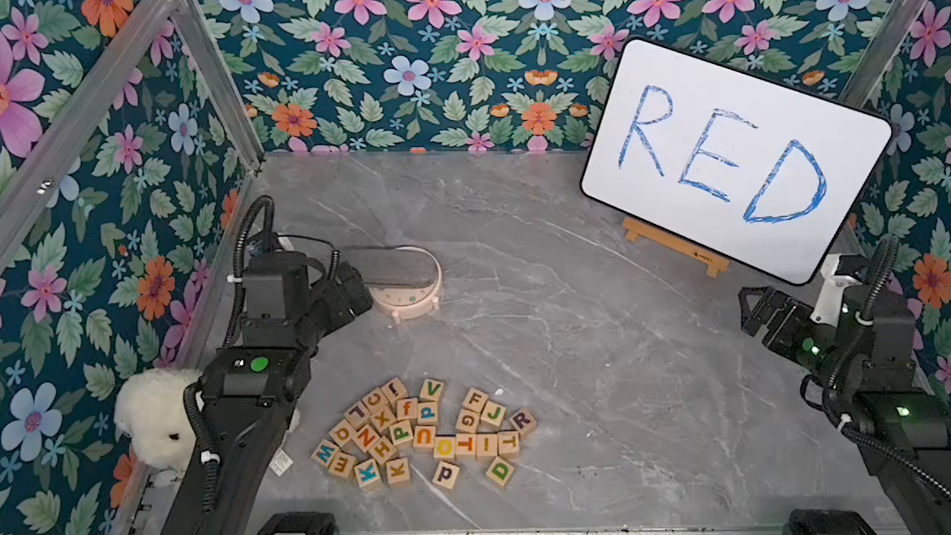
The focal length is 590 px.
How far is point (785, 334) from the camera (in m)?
0.699
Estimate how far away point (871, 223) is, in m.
1.124
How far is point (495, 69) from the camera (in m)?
1.112
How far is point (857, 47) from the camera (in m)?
1.071
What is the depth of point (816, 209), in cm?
92.1
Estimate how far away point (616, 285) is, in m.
1.040
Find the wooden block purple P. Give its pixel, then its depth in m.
(445, 476), 0.810 m
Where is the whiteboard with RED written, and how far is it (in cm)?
(763, 175), 94.7 cm
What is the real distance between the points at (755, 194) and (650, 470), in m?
0.457
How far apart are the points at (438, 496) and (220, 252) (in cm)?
63.9
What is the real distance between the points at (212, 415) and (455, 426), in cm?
41.5
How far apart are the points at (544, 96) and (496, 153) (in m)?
0.170
